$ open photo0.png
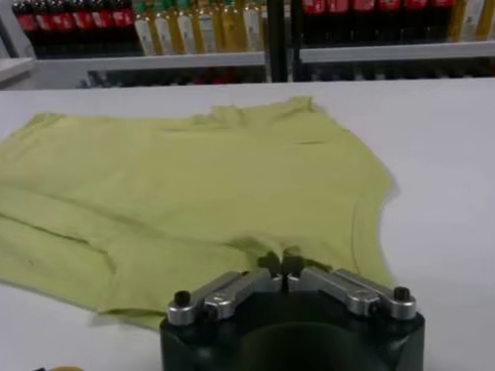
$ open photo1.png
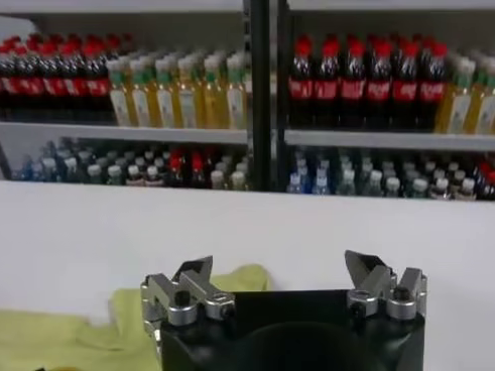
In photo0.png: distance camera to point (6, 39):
73.1 in.
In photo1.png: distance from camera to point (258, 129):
34.7 in.
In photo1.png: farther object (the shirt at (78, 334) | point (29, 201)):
Point (29, 201).
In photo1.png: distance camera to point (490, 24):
39.9 in.
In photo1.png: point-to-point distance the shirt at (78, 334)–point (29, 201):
11.5 in.
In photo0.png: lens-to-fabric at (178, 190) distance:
13.5 in.
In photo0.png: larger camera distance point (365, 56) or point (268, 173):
Point (365, 56).
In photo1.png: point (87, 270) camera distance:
14.5 in.
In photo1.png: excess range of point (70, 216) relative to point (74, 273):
4.0 in.
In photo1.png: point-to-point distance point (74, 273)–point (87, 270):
0.5 in.
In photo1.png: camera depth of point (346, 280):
13.0 in.
